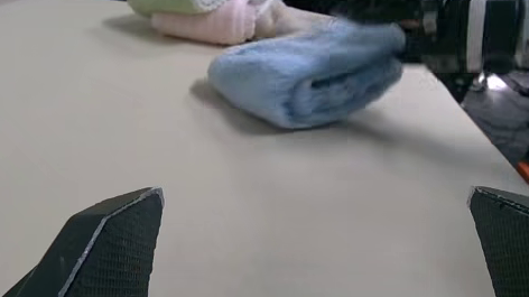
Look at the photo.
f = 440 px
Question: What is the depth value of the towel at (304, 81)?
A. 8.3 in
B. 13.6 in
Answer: B. 13.6 in

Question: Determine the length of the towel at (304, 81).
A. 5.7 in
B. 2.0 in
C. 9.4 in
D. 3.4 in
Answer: A. 5.7 in

